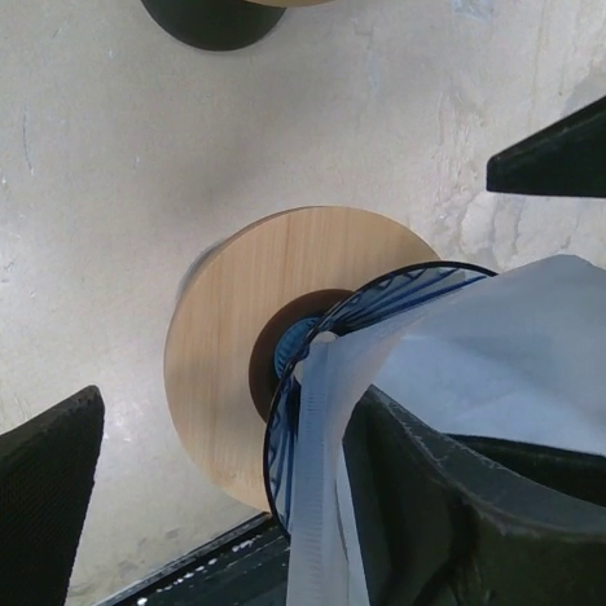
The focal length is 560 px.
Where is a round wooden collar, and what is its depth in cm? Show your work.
Pixel: (311, 253)
Edge pixels: (189, 452), (353, 209)
Span in the image = sqrt((353 - 189)**2 + (452 - 209)**2) = 293 px
Actual span ~ 10.6 cm
Distance from the camera = focal length * actual span / span in the image = 560 * 10.6 / 293 = 20.3 cm
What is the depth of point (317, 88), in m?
0.330
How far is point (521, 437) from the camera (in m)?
0.144
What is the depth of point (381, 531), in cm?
11.0
